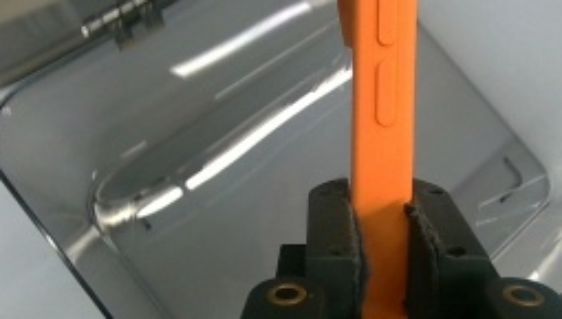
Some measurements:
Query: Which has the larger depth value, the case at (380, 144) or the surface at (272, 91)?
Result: surface at (272, 91)
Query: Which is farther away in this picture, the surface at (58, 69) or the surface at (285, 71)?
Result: surface at (285, 71)
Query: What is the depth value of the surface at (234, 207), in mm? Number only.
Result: 255
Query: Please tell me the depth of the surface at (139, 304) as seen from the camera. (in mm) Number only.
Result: 236
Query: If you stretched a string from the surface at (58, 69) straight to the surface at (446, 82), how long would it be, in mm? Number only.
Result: 216
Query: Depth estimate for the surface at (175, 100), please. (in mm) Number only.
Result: 270
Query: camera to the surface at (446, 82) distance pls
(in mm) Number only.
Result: 292
